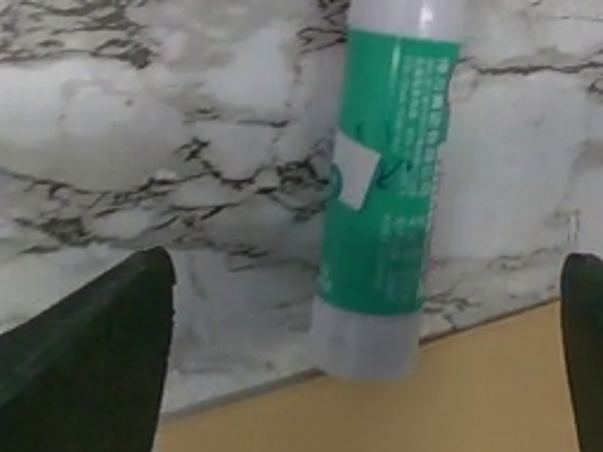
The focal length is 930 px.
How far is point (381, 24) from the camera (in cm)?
15.3
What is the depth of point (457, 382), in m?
0.18
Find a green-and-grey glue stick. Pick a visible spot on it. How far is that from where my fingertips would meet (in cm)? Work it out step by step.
Where the fingertips would meet: pixel (365, 275), depth ≈ 14.9 cm
Green-and-grey glue stick: pixel (407, 15), depth ≈ 15.3 cm
Forward = object depth - fingertip depth = 15.3 - 14.9 = 0.4 cm
Right of the fingertips ≈ 0.7 cm
Down from the fingertips ≈ -4.2 cm
Distance = √(forward² + right² + down²) = √(0.4² + 0.7² + (-4.2)²) = 4.3 cm
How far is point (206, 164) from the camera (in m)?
0.17
